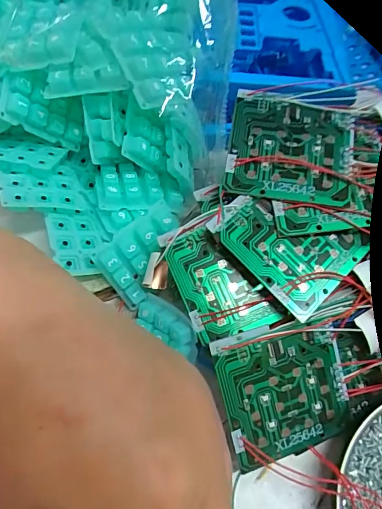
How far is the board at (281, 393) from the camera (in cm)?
21.9
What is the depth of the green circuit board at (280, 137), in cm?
24.0
